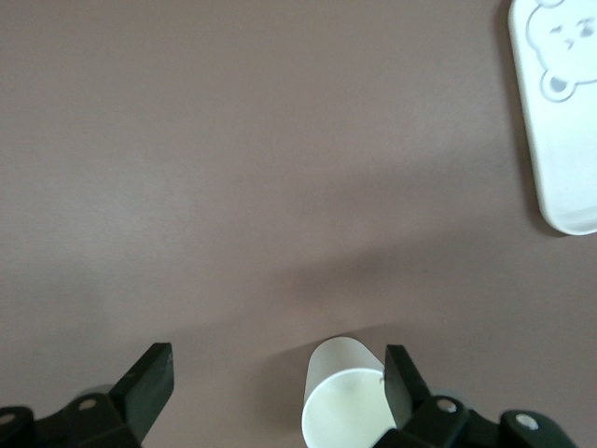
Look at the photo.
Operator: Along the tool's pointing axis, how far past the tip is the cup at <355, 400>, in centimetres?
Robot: ~14.7 cm
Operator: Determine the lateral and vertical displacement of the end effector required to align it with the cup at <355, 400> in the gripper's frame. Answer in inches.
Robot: Right 2.3 in, down 4.1 in
